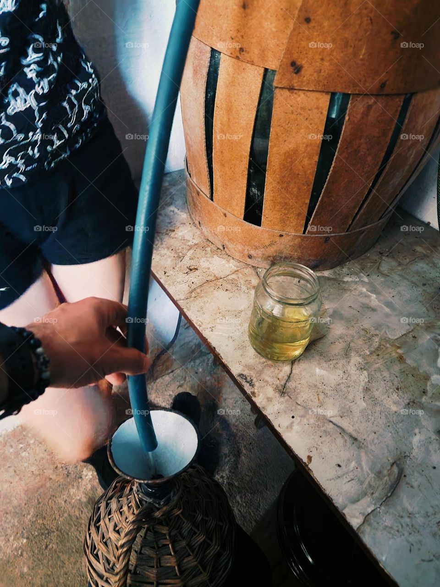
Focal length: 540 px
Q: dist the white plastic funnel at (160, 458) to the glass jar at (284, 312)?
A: roughly 10.2 in
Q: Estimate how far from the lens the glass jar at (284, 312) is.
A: roughly 29.9 in
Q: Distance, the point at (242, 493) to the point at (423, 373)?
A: roughly 19.2 in
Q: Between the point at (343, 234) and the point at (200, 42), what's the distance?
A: roughly 13.6 in
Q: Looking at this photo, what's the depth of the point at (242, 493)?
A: roughly 42.8 in
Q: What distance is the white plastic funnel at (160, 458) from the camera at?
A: roughly 27.9 in
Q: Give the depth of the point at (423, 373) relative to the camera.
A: roughly 30.7 in
